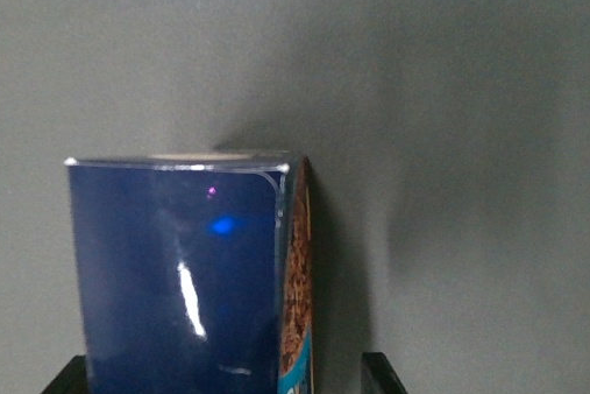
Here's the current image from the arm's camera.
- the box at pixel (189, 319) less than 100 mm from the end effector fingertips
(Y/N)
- Y
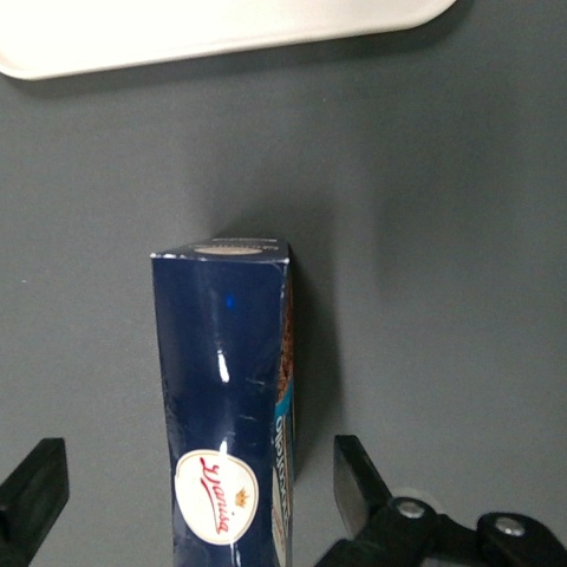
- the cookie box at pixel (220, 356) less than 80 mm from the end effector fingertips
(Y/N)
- Y
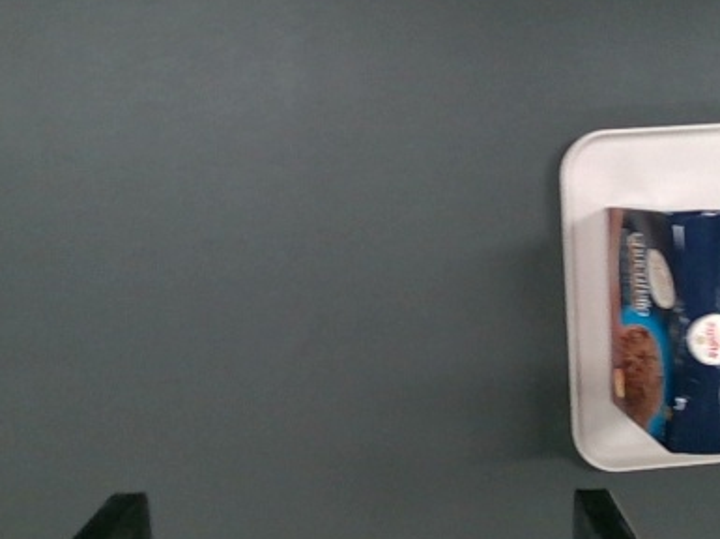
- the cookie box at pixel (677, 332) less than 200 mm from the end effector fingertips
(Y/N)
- N
